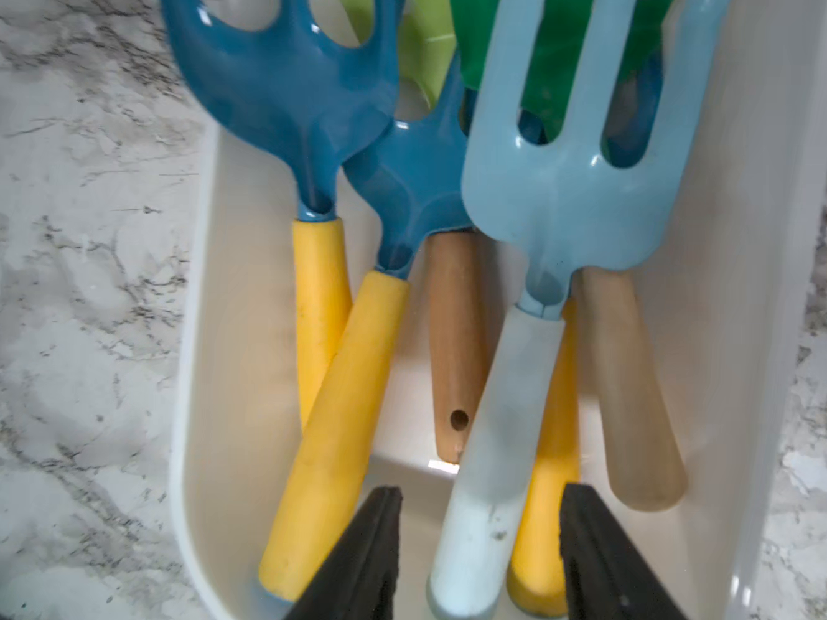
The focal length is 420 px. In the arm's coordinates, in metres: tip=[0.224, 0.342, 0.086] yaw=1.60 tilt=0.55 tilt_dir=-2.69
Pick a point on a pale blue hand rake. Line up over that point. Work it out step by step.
Pale blue hand rake: at (567, 191)
Where the gripper would land: (517, 417)
Error right in the picture ≈ 0.021 m
Error up in the picture ≈ 0.073 m
Picture right, in the arm's axes = (cos(yaw), sin(yaw)) = (cos(1.60), sin(1.60)) = (-0.029, 1.000)
Picture up, in the arm's axes = (-sin(yaw), cos(yaw)) = (-1.000, -0.029)
Move = error right · picture right + error up · picture up = 0.021 · (-0.029, 1.000) + 0.073 · (-1.000, -0.029) = (-0.074, 0.019) m
Target = tip + move = (0.224, 0.342) + (-0.074, 0.019) = (0.150, 0.361) m
Length of the move = √((-0.074)² + 0.019²) = 0.076 m
Lined up before moving (within 0.02 m)? 0.076 ≥ 0.02, so no
